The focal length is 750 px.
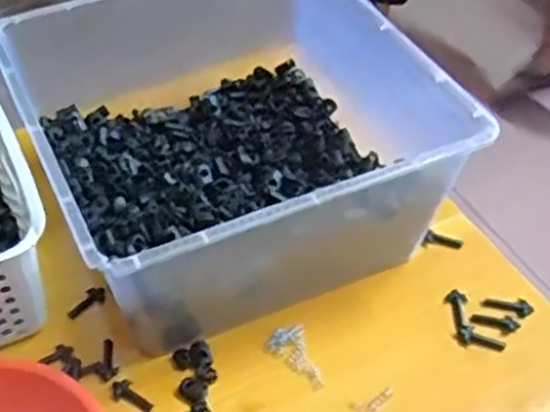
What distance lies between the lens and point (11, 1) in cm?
177.2

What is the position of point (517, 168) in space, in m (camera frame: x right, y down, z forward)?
(0.504, -0.076, 1.634)

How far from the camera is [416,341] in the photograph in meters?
0.58

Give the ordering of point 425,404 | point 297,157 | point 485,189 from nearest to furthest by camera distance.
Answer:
point 425,404, point 297,157, point 485,189

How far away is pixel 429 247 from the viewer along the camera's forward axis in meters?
0.64

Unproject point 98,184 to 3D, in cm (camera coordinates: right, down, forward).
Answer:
(-14.8, -1.8, 62.4)

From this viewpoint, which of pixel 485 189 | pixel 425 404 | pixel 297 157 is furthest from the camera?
pixel 485 189

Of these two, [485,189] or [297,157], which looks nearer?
[297,157]

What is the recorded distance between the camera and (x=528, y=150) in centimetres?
160.0

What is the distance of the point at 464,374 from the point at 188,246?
24.3 centimetres

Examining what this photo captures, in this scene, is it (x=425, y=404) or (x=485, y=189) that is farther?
(x=485, y=189)

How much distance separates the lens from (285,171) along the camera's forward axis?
0.64 m

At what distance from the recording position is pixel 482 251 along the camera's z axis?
2.113 feet

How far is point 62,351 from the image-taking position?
0.56 meters

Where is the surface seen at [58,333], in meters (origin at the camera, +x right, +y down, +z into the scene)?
(-0.172, 0.101, 0.582)

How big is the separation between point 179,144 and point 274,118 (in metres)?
0.09

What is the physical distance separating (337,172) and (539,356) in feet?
0.71

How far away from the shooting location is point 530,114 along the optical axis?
156.4 cm

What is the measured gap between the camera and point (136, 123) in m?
0.71

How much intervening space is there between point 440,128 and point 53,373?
328 millimetres

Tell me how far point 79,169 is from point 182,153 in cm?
9.2

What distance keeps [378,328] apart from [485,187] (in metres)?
1.18
